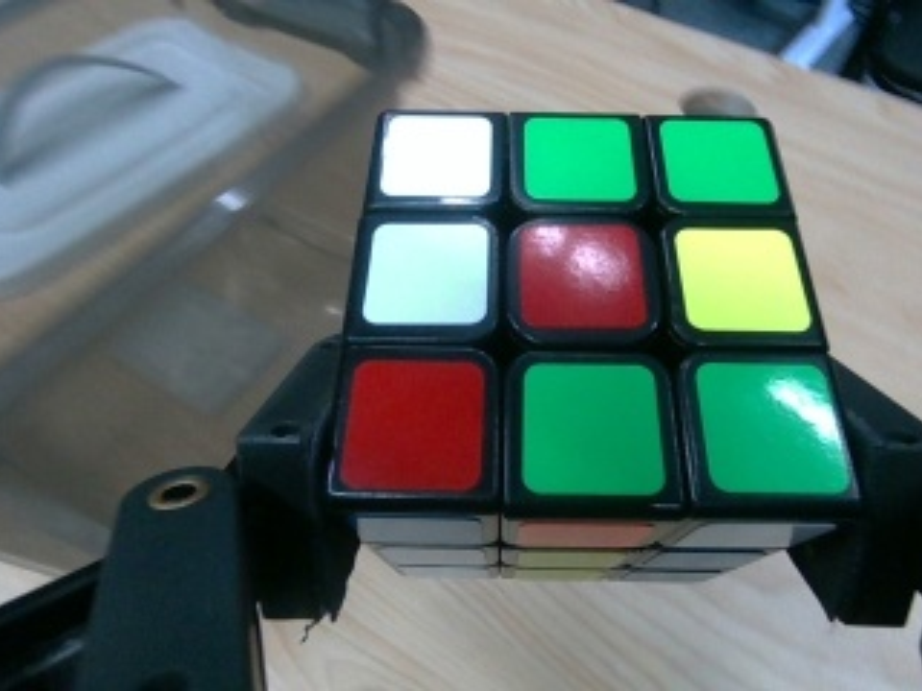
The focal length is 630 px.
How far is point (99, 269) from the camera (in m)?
0.33
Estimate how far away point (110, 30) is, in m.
0.47
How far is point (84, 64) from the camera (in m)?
0.44
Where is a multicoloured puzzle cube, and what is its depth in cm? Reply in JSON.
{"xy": [589, 439], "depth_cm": 7.0}
